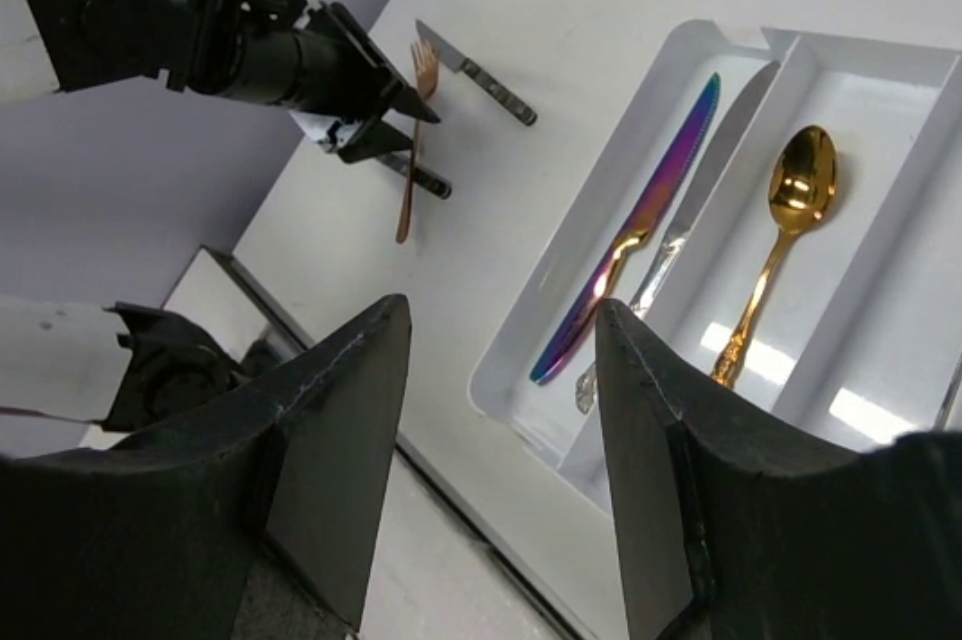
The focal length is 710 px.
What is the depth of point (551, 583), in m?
0.367
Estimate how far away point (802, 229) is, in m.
0.353
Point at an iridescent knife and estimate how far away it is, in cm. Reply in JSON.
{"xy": [657, 198], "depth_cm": 42.0}
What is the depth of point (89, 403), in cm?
41.5
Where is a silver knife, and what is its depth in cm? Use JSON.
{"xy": [729, 132], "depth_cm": 41.1}
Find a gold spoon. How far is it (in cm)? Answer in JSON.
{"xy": [804, 175], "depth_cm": 35.1}
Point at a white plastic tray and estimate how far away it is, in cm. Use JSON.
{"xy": [876, 297], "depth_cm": 32.3}
